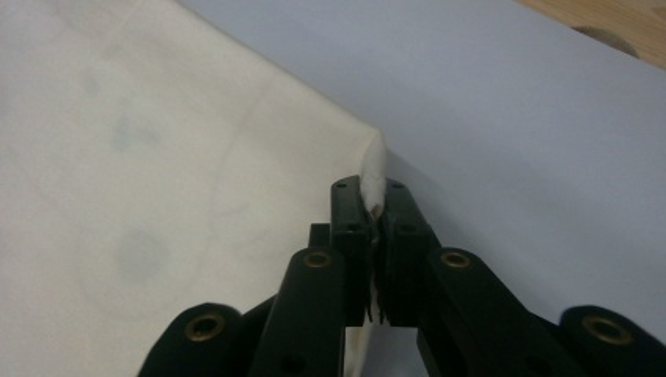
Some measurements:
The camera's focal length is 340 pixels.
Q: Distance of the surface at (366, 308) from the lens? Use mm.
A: Roughly 80 millimeters.
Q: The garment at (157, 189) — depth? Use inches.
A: Roughly 5.8 inches.
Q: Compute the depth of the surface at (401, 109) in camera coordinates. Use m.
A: Roughly 0.159 meters.
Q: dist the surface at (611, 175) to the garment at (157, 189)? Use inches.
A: Roughly 7.6 inches.
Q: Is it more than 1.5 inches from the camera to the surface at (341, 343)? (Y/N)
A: Y.
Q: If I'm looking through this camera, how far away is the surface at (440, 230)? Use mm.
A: Roughly 134 millimeters.
